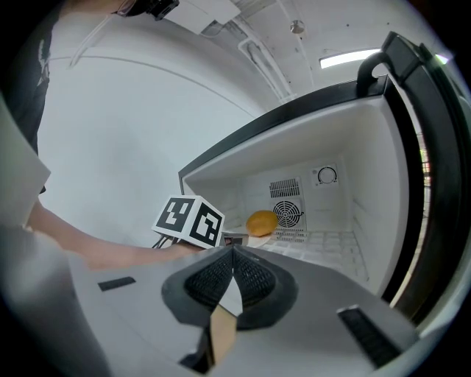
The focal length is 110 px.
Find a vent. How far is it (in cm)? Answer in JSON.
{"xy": [287, 188], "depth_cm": 29.2}
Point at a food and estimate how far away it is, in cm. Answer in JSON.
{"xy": [262, 223], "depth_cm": 25.6}
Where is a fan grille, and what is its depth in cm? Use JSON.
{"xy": [288, 213], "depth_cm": 28.3}
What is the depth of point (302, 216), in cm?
26.3
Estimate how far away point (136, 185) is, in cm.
39.4
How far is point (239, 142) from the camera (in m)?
0.135
